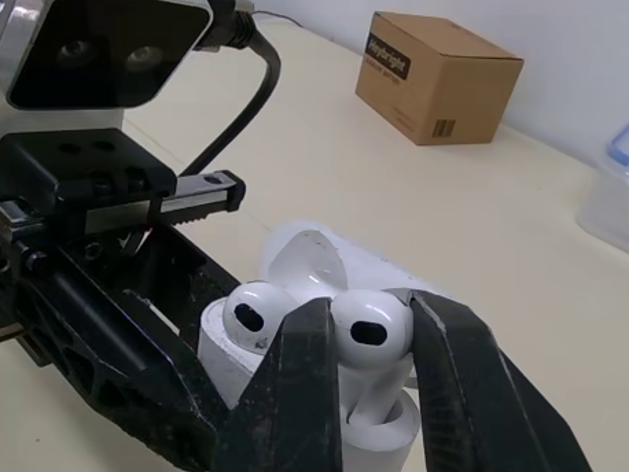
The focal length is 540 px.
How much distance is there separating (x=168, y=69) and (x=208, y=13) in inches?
0.74

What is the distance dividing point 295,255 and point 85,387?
5.6cm

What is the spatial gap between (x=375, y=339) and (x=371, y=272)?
2.3 cm

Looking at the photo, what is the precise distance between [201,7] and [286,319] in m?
0.080

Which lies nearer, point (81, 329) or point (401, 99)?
point (81, 329)

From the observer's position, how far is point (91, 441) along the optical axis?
231mm

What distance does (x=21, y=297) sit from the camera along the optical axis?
5.21 inches

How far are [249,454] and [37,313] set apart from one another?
3.58 inches

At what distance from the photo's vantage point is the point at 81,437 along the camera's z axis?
0.759ft

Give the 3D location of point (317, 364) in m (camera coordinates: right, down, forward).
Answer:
(0.000, 0.017, 0.072)

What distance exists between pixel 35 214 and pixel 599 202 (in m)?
0.446

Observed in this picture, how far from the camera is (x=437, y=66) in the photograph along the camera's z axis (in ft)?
1.686

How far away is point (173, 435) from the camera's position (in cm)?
10.5

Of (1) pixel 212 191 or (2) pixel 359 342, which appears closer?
(2) pixel 359 342

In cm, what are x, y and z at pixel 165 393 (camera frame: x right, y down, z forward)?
(-2.9, 3.1, 10.5)

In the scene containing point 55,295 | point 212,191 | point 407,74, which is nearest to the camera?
point 55,295

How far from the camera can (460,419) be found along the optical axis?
64mm

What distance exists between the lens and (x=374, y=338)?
0.093 m

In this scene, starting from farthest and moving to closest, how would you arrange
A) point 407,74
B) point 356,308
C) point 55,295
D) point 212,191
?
1. point 407,74
2. point 212,191
3. point 55,295
4. point 356,308

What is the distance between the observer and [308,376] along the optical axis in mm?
70

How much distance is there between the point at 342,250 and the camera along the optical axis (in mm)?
117

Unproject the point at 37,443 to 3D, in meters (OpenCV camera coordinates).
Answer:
(-0.118, 0.088, 0.226)

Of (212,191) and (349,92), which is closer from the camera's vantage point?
(212,191)
